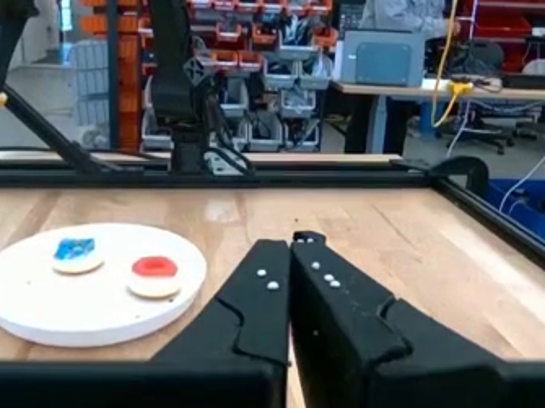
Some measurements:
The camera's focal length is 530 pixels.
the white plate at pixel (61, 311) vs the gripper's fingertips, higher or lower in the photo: lower
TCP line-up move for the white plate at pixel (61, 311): left by 151 millimetres, down by 205 millimetres
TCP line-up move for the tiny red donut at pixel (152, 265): left by 86 millimetres, down by 195 millimetres
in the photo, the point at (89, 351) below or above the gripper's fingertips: below
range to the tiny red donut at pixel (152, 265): 468 millimetres
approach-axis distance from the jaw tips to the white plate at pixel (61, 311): 256 millimetres
